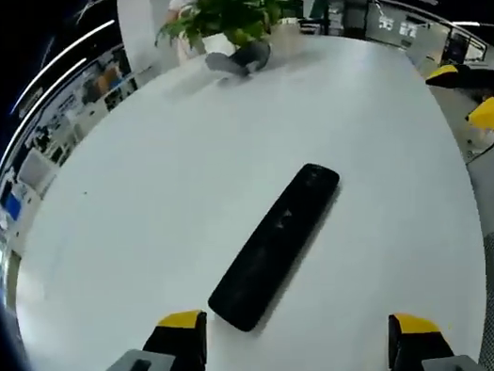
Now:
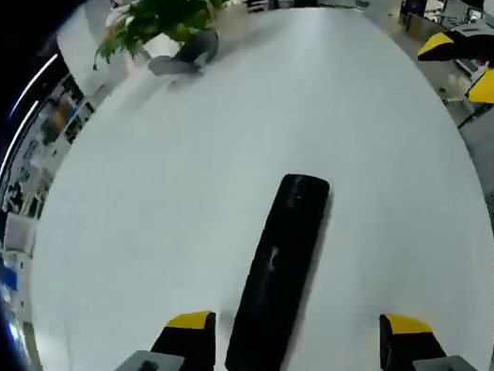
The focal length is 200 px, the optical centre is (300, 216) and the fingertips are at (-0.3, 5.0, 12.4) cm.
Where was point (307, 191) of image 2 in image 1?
[321, 178]
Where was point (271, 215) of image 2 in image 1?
[282, 196]
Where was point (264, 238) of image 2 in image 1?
[270, 215]
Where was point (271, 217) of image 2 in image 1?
[282, 198]
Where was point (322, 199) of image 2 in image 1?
[330, 185]
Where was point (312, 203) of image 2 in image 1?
[322, 186]
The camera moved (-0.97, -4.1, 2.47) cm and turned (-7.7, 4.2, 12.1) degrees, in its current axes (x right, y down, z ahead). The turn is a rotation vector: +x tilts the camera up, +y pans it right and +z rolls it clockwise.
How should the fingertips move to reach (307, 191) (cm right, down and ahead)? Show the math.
In image 1: (321, 178)
Lens distortion: small
With the camera's turn undone = (321, 178) rotated by (7.7, -4.2, -12.1) degrees = (295, 147)
Shift in y = 147 - 191 = -44 px
Pixels from centre = 147 - 216 = -69 px
Depth = (focal length * move down - pixels from centre * move ahead) / shift = (200 * (-4.1) - (-69) * 2.47) / (-44) = (-820 - (-170.43)) / (-44) = -649.57 / (-44) = 14.8 cm
Right of the camera = (x - centre x) * depth / focal length = (307 - 300) * 14.8 / 200 = 0.5 cm
Down from the camera = (y - centre y) * depth / focal length = (191 - 216) * 14.8 / 200 = -1.9 cm
From the fingertips = (right, down, depth) - fingertips = (0.5, -1.9, 14.8) - (-0.3, 5.0, 12.4) = (0.8, -6.9, 2.4) cm
Between the fingers? no
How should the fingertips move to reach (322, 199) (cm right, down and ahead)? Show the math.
In image 1: (330, 185)
Lens distortion: small
With the camera's turn undone = (330, 185) rotated by (7.7, -4.2, -12.1) degrees = (306, 153)
Shift in y = 153 - 199 = -46 px
Pixels from centre = 153 - 216 = -63 px
Depth = (focal length * move down - pixels from centre * move ahead) / shift = (200 * (-4.1) - (-63) * 2.47) / (-46) = (-820 - (-155.61)) / (-46) = -664.39 / (-46) = 14.4 cm
Right of the camera = (x - centre x) * depth / focal length = (322 - 300) * 14.4 / 200 = 1.6 cm
Down from the camera = (y - centre y) * depth / focal length = (199 - 216) * 14.4 / 200 = -1.2 cm
From the fingertips = (right, down, depth) - fingertips = (1.6, -1.2, 14.4) - (-0.3, 5.0, 12.4) = (1.9, -6.2, 2.0) cm
Between the fingers? no
